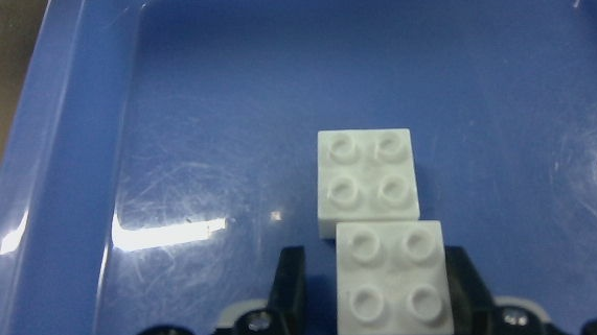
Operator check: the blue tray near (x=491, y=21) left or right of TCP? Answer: Right
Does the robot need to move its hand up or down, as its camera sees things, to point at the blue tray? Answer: Up
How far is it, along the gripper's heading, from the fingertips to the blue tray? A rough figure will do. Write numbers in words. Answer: Three inches
